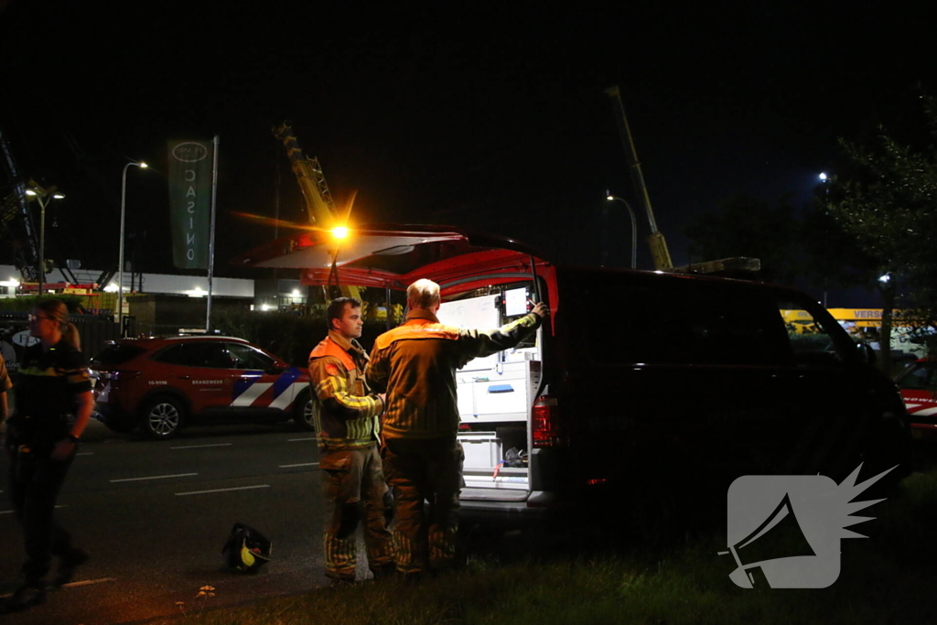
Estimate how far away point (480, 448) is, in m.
5.891
